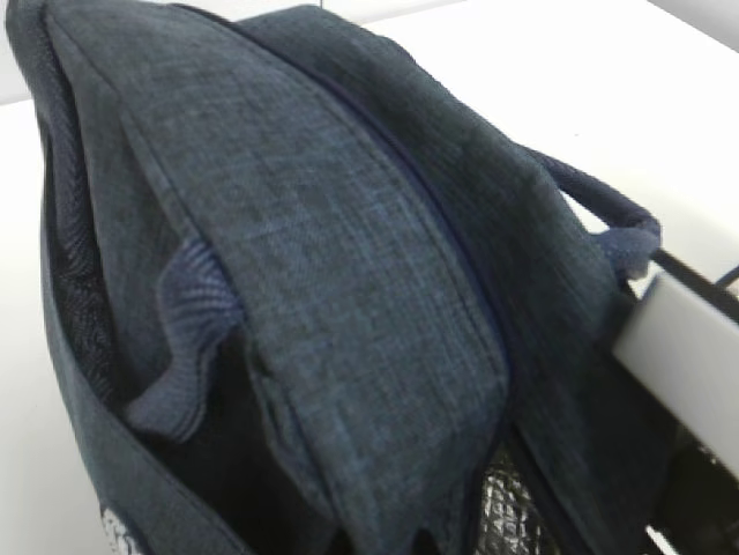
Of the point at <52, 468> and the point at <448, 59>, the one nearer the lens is the point at <52, 468>.
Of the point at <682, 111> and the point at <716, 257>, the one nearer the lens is the point at <716, 257>.
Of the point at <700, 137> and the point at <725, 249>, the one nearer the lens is the point at <725, 249>.
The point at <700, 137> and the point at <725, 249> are 13 centimetres apart.
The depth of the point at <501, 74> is 53 centimetres.
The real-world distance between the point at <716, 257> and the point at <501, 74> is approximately 24 centimetres.
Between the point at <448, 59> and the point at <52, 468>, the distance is 45 centimetres.
